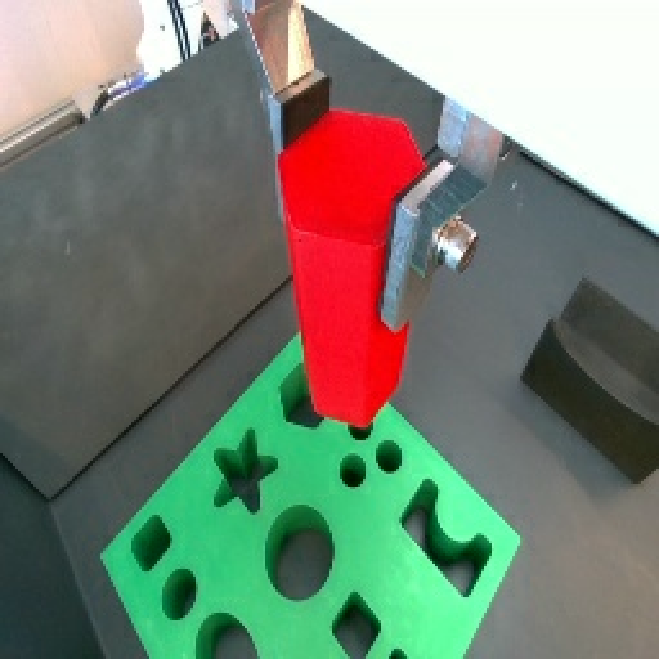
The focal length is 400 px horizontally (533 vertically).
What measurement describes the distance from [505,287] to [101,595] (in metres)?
0.47

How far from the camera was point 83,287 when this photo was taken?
0.38 metres

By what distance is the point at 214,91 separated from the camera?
42.1 centimetres

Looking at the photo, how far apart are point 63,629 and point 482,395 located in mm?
395

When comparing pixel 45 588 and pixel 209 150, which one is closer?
pixel 45 588

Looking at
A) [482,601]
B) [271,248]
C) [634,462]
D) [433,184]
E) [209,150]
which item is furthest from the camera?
[271,248]

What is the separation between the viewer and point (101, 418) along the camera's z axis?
1.291 feet

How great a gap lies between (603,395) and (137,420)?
0.44 m

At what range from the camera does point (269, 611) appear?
0.937 feet

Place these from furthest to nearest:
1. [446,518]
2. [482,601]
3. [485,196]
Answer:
[485,196] → [446,518] → [482,601]

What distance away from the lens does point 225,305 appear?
0.45m

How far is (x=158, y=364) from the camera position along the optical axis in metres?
0.42

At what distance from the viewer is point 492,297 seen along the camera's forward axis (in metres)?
0.46

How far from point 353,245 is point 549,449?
1.132 ft

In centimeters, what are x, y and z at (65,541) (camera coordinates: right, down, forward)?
(-23.4, 14.4, 36.5)

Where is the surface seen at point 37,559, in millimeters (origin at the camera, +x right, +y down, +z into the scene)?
(-233, 140, 327)

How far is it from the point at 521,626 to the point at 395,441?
0.473ft

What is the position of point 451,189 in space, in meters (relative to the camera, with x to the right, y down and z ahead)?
(0.035, -0.029, 0.107)

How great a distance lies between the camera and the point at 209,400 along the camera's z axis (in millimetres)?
421

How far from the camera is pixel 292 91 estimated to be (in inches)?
5.31

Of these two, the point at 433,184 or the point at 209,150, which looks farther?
the point at 209,150

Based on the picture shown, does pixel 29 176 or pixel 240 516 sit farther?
pixel 29 176

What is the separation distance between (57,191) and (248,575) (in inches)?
11.99
